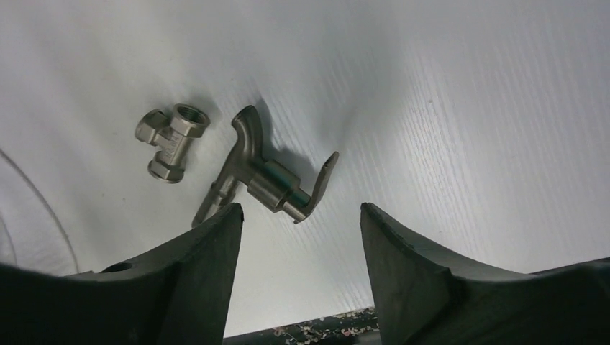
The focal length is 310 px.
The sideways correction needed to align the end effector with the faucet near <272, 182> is 1.9 centimeters left.
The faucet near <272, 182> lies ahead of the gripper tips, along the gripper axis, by 4.2 centimeters.
